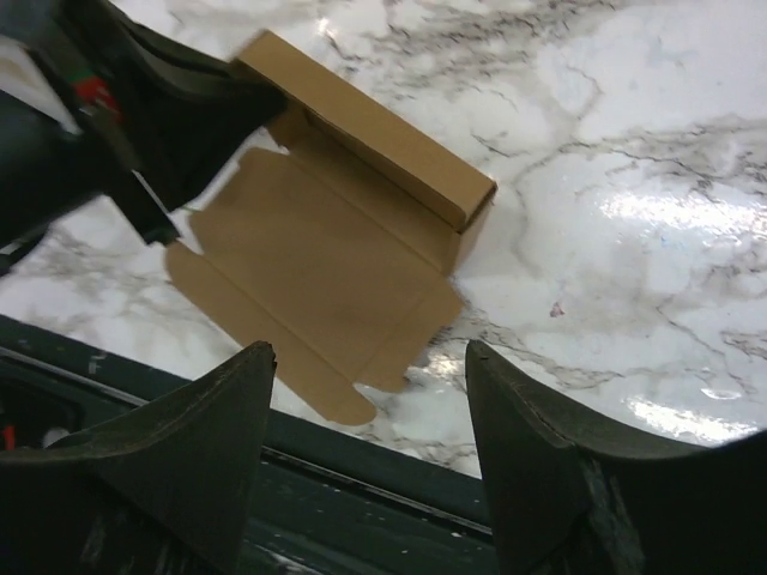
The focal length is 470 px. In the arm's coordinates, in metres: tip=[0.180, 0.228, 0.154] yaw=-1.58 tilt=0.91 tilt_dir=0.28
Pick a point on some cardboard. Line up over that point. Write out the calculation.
Cardboard: pixel (333, 240)
Going straight down, the gripper lands at: (455, 321)
Offset right in the image ≈ -0.073 m
Offset up in the image ≈ 0.049 m
Image right, in the arm's axes = (cos(yaw), sin(yaw)) = (cos(-1.58), sin(-1.58)) = (-0.009, -1.000)
Image up, in the arm's axes = (-sin(yaw), cos(yaw)) = (1.000, -0.009)
Move = offset right × image right + offset up × image up = -0.073 × (-0.009, -1.000) + 0.049 × (1.000, -0.009) = (0.050, 0.073) m
Goal = tip + move = (0.180, 0.228) + (0.050, 0.073) = (0.230, 0.301) m
Length of the move = √(0.050² + 0.073²) = 0.088 m
Lined up to begin with (within 0.02 m)? 0.088 ≥ 0.02, so no
